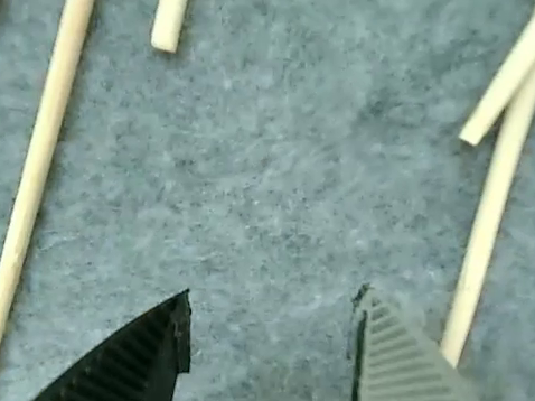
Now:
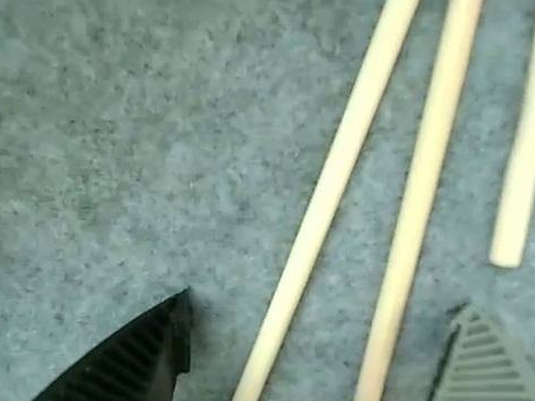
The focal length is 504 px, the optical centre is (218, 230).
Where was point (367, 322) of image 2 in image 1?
[43, 82]
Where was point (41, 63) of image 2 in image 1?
out of view
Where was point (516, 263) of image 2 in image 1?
[172, 45]
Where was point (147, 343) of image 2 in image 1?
on the gripper
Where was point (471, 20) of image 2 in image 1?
out of view
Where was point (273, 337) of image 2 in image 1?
out of view
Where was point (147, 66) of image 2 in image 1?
out of view
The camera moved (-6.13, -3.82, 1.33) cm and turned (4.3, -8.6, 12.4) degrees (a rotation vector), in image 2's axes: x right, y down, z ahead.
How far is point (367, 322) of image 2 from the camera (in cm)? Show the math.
Match in image 1: (43, 82)
Lens distortion: small
Corrected for the turn = (43, 82) rotated by (-4.3, 8.6, -12.4) degrees = (104, 158)
Shift in x = 104 - 367 = -263 px
Pixels from centre = 104 - 218 = -114 px
Depth = (focal length * move right - pixels from centre * move ahead) / shift = (504 * (-6.13) - (-114) * 1.33) / (-263) = (-3089.52 - (-151.62)) / (-263) = -2937.9 / (-263) = 11.2 cm
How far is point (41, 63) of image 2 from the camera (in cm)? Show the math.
Match in image 1: out of view, so can't triangulate
Depth ≈ 10.4 cm
